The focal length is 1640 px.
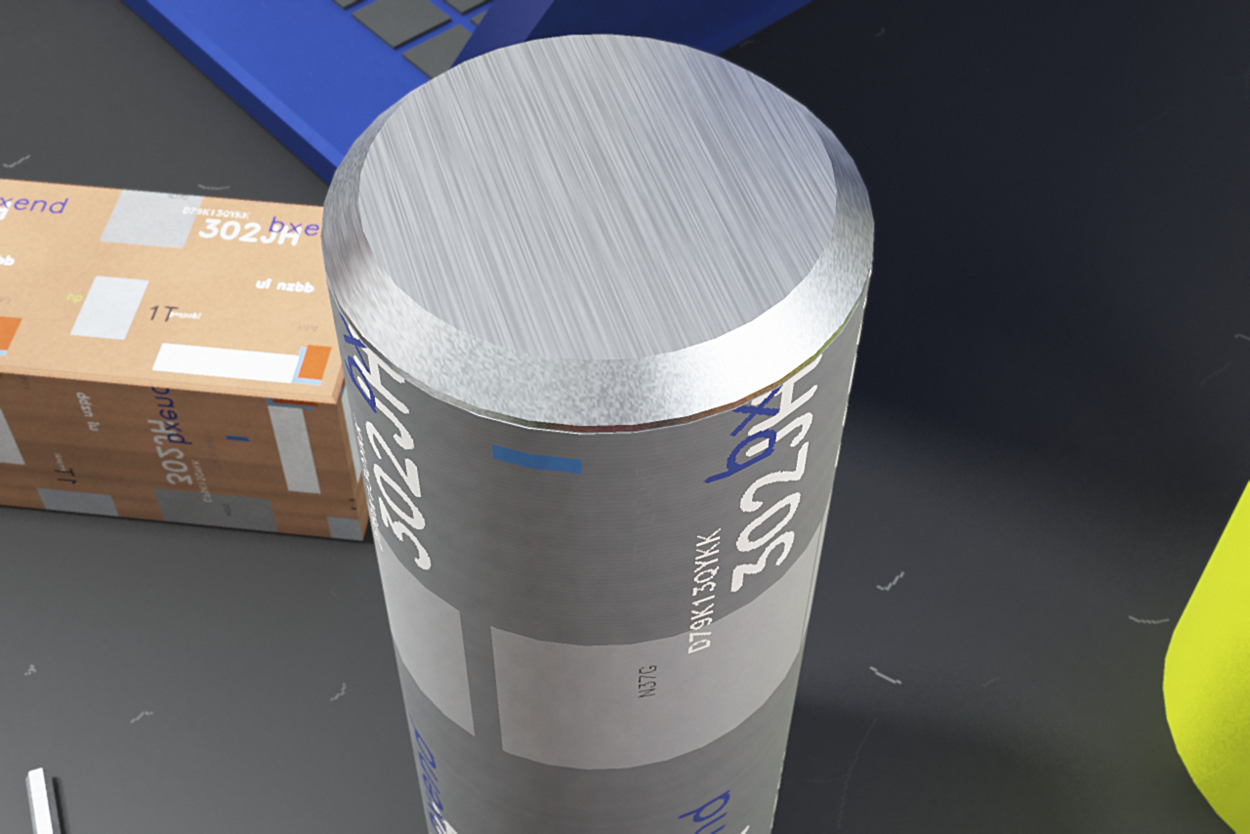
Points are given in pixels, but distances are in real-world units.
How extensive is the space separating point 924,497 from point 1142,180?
0.104 m

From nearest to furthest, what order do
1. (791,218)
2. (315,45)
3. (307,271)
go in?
1. (791,218)
2. (307,271)
3. (315,45)

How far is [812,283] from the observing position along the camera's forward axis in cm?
14.7

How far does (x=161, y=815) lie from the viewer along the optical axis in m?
0.257

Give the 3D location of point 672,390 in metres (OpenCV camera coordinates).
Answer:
(0.004, -0.002, 0.141)

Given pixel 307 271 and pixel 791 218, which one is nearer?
pixel 791 218

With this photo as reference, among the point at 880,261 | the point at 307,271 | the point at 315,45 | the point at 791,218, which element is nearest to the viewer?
the point at 791,218

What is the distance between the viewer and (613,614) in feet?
0.536

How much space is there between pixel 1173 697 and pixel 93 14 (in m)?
0.285

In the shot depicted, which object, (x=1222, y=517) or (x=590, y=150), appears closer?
(x=590, y=150)

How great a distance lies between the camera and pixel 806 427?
0.506 ft

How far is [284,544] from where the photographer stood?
0.290m

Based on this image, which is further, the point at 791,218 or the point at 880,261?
the point at 880,261

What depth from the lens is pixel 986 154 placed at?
35.9cm

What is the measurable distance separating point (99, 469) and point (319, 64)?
4.59 inches

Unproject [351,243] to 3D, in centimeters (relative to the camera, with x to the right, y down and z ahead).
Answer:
(-2.5, -1.6, 15.0)

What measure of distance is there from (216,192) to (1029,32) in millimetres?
192

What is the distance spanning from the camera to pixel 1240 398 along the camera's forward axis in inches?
12.39

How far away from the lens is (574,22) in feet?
0.867

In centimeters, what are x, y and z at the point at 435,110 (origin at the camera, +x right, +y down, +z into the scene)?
(-1.9, -3.0, 16.1)

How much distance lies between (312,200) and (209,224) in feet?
0.206

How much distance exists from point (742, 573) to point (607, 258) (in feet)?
0.123

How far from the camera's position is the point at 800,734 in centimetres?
26.7
